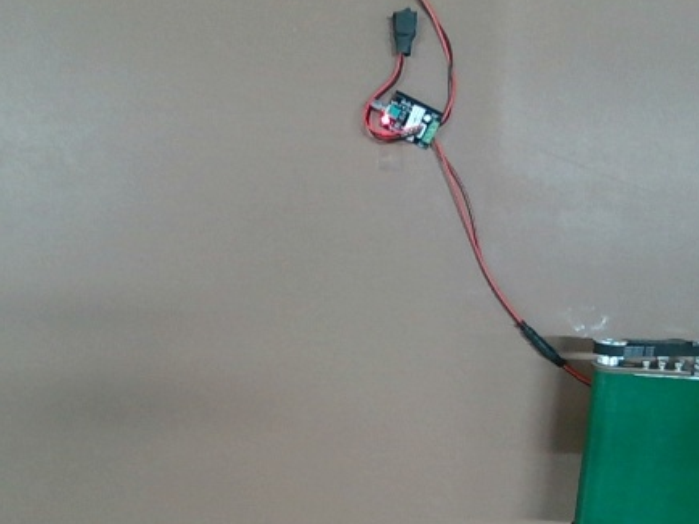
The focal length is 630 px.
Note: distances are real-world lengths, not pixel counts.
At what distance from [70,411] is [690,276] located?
616 millimetres

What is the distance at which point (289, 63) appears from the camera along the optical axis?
58.1cm

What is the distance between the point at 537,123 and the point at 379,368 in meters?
0.27

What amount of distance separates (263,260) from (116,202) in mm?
147

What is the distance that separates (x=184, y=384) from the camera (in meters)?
0.60

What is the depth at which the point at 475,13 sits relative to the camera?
0.58m

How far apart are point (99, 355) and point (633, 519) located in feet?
1.71

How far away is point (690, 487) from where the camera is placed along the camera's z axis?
0.54 m

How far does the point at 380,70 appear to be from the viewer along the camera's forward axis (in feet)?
1.91

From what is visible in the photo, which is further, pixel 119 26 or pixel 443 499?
pixel 443 499

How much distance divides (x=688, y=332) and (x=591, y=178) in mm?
180

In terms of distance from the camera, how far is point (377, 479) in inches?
23.99

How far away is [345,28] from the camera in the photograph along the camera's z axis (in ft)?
1.90

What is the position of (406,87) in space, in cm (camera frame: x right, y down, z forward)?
(5.2, -15.8, 58.4)

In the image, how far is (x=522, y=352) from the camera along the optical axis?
0.60 meters

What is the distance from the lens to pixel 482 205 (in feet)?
1.95

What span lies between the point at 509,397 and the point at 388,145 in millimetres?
269

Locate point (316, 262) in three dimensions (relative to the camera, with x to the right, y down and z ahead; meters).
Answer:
(-0.032, 0.001, 0.594)

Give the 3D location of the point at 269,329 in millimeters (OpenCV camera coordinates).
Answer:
(-77, 66, 597)
